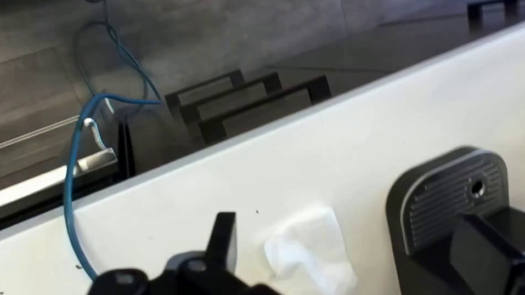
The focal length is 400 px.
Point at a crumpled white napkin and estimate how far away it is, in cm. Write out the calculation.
Position in the image: (317, 256)
Edge pixels: (274, 275), (345, 250)
Apparent size = sqrt((345 - 274)**2 + (275 - 250)**2) = 75 px
Actual size ~ 11.4 cm
Depth = focal length * actual size / apparent size = 400 * 11.4 / 75 = 60.8 cm
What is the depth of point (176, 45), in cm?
120.9
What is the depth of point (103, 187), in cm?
50.8
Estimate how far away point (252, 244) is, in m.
0.550
